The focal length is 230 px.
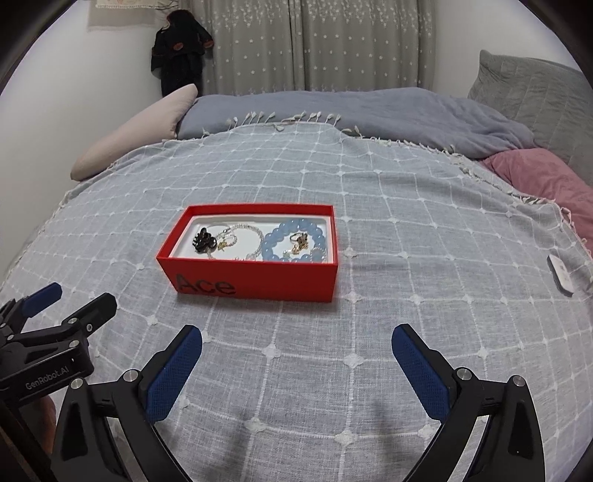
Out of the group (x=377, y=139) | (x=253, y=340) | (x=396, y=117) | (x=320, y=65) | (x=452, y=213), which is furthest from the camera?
(x=320, y=65)

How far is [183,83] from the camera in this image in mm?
1497

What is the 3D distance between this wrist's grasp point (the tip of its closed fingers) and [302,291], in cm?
9.1

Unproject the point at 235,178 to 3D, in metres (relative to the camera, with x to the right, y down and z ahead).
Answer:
(-0.123, -0.163, 0.420)

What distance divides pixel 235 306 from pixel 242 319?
19mm

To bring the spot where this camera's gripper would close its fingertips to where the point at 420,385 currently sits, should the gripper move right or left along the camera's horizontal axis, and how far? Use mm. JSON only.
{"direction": "right", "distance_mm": 46}

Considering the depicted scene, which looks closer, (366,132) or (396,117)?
(366,132)

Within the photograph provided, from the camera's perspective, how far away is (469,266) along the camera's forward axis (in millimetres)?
249

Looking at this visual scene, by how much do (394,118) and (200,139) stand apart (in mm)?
686

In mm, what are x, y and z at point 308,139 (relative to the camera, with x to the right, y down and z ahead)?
(29, -344, 581)

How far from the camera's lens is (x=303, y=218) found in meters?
0.255

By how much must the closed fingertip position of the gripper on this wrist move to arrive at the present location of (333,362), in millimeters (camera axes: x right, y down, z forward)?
(29, 52, 56)

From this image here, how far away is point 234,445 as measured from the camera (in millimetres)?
136

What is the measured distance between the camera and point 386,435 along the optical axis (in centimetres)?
13.5

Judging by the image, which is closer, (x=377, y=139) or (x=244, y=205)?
(x=244, y=205)

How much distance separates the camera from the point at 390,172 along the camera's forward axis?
38.5 centimetres

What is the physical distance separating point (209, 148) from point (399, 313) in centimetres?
65.2

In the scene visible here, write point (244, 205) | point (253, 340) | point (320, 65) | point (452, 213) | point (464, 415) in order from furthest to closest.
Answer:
1. point (320, 65)
2. point (452, 213)
3. point (244, 205)
4. point (253, 340)
5. point (464, 415)

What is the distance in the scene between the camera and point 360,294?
23.4 cm

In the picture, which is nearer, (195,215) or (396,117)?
(195,215)

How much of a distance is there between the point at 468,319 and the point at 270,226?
25.0 cm

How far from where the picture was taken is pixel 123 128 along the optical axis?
632 millimetres

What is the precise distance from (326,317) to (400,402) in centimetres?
10.9

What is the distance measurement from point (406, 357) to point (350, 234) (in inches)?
8.90

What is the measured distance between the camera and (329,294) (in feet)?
0.722

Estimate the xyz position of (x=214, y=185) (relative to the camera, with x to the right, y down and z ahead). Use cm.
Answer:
(-16.4, -14.9, 40.9)

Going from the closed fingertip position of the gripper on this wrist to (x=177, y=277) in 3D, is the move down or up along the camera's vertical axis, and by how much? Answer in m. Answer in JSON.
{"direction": "up", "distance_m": 0.020}
